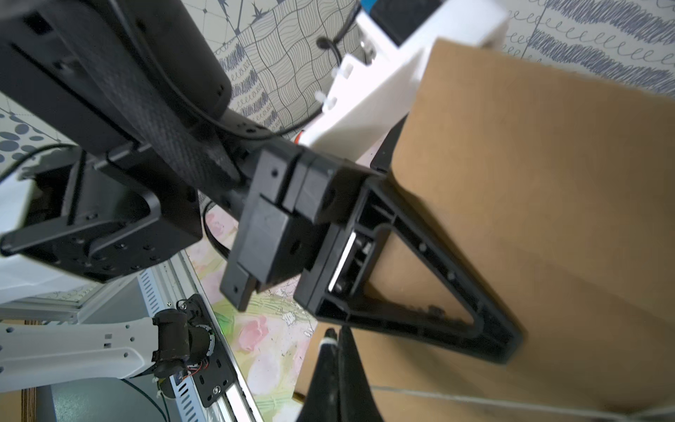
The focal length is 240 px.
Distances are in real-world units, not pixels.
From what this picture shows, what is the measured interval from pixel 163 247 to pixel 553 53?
1.919 ft

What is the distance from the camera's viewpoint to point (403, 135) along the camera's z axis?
83 mm

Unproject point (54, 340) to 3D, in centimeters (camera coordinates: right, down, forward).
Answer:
(-31.4, 14.0, 26.5)

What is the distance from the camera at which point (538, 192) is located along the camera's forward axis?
2.78 inches

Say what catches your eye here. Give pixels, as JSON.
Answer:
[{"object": "thin white string", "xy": [474, 400]}]

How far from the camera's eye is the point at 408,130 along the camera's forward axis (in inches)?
3.23

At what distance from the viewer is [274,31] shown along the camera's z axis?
1.704 feet

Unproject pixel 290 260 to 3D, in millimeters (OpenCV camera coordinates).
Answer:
(-17, 19, 92)

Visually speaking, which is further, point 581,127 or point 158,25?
point 158,25

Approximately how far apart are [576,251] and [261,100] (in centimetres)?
63.9

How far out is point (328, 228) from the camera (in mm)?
102

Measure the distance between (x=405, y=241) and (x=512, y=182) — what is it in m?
0.039

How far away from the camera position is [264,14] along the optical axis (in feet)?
1.598

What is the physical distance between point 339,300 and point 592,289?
0.086 meters

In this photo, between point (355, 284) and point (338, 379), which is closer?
point (338, 379)

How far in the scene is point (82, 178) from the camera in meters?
0.144

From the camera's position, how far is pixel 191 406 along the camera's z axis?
439 millimetres

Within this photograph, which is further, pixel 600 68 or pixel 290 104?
pixel 290 104
